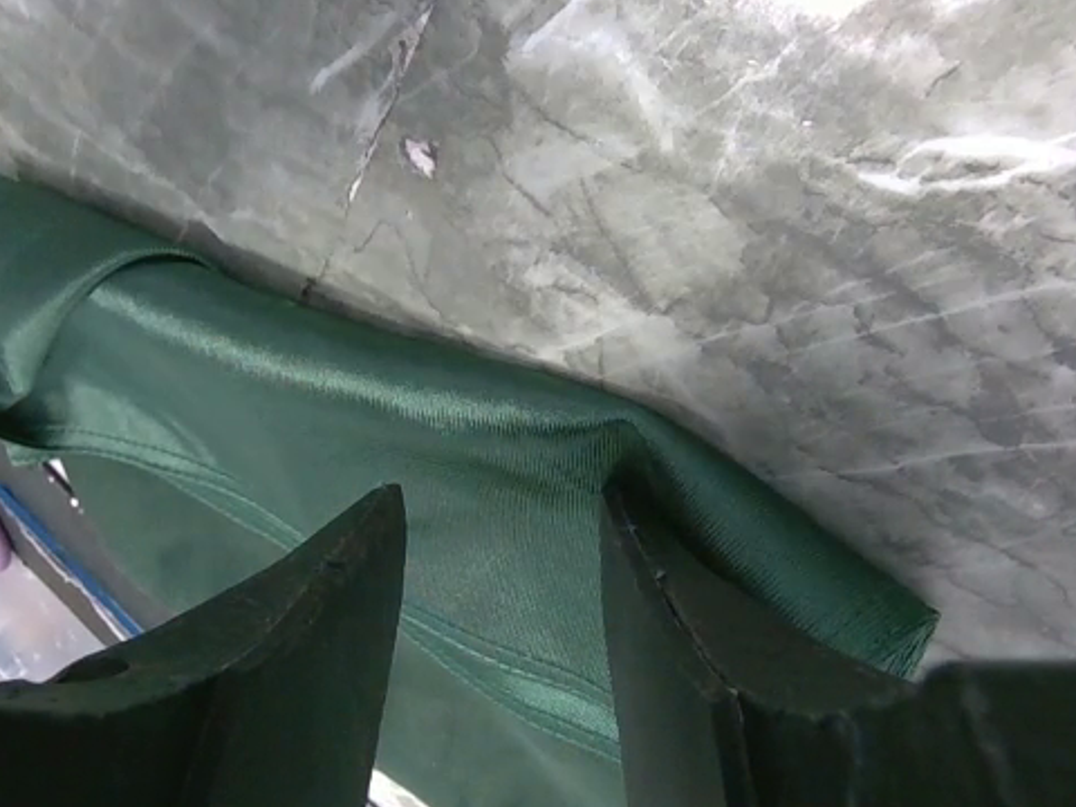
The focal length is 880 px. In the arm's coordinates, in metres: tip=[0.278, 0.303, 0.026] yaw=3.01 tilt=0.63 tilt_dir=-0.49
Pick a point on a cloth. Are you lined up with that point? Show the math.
Cloth: pixel (216, 413)
Spot straight below the gripper: (525, 486)
Error right in the picture: about -0.082 m
Error up in the picture: about -0.018 m, ignoring height (the point only appears above the landing spot because of the viewpoint)
Picture right, in the arm's axes = (cos(yaw), sin(yaw)) = (cos(3.01), sin(3.01)) = (-0.991, 0.131)
Picture up, in the arm's axes = (-sin(yaw), cos(yaw)) = (-0.131, -0.991)
Move = error right * picture right + error up * picture up = -0.082 * (-0.991, 0.131) + (-0.018) * (-0.131, -0.991) = (0.084, 0.007) m
Target = tip + move = (0.278, 0.303) + (0.084, 0.007) = (0.362, 0.310) m
Distance to move = sqrt(0.084^2 + 0.007^2) = 0.084 m
Lined up (within 0.02 m)? 0.084 >= 0.02, so no
